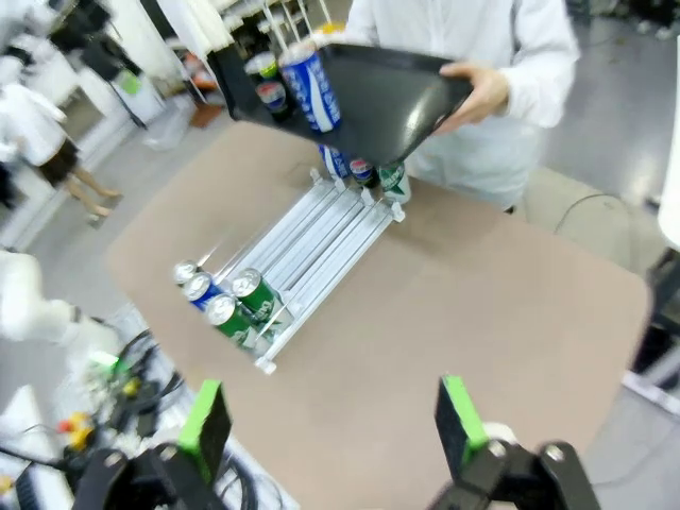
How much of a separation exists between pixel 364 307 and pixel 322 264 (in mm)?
126

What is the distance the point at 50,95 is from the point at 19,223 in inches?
56.61

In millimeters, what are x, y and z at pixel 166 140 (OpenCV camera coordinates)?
(-1484, -1036, 2943)

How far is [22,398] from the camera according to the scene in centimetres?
84.7

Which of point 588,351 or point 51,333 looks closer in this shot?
point 588,351

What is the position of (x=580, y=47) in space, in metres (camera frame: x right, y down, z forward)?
(1.904, -1.708, 2.294)

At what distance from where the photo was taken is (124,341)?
95.8 centimetres

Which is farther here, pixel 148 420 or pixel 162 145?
pixel 162 145

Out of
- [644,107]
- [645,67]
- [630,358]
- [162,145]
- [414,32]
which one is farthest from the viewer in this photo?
[162,145]

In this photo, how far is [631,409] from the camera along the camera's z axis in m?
1.103

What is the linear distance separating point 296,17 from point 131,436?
3.603 metres

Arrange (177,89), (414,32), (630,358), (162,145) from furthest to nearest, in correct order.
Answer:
(177,89), (162,145), (414,32), (630,358)

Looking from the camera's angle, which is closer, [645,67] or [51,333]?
[51,333]

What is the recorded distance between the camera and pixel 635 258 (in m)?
1.371

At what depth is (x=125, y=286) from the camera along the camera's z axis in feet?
2.849

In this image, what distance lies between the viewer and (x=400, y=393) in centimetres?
53.7

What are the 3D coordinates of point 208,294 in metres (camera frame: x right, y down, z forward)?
(-0.207, 0.051, 0.580)

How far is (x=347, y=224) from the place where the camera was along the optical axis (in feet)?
2.429

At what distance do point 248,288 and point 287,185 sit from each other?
390 mm

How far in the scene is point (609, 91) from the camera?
194.9 cm

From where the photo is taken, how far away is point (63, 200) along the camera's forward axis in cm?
347.5

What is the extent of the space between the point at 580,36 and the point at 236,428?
3.568m

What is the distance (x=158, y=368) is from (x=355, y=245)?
603 mm
